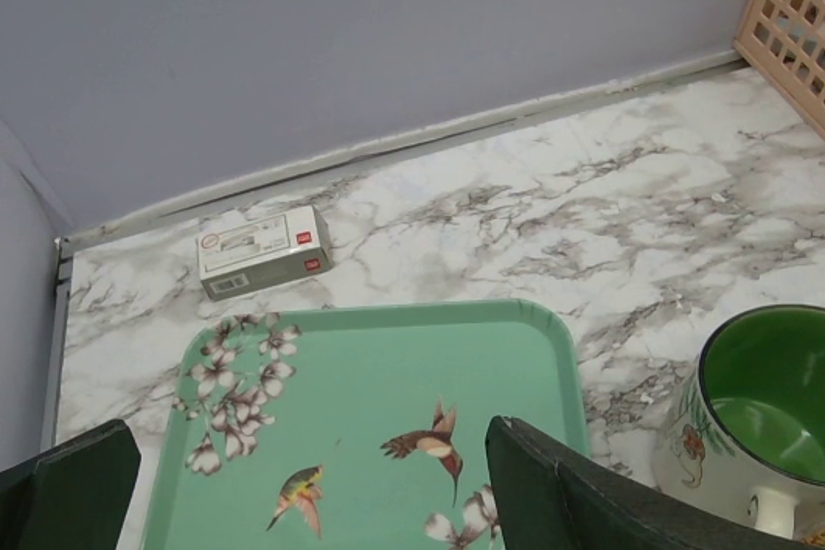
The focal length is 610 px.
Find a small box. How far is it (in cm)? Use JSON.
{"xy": [283, 247], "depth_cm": 52.4}
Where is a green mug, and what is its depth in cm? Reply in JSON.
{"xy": [718, 426], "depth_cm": 29.6}
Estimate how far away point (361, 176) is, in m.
0.603
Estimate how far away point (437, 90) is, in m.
0.592
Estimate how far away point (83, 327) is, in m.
0.572
